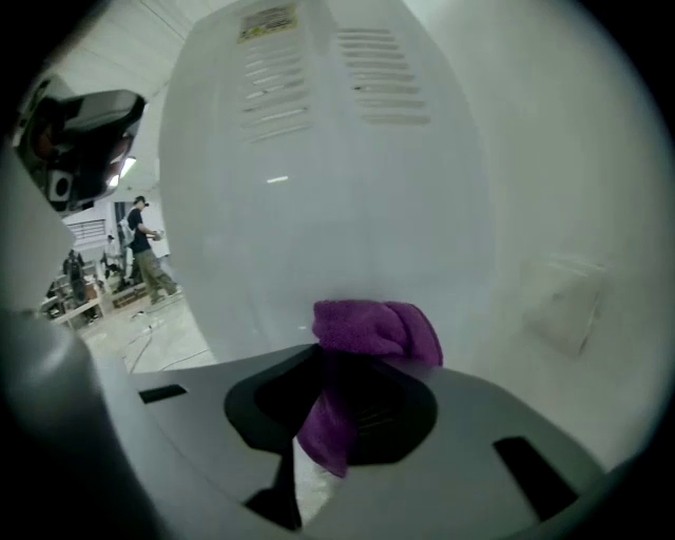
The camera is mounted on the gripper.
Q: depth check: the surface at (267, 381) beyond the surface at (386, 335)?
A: no
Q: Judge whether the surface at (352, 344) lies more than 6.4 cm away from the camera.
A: yes
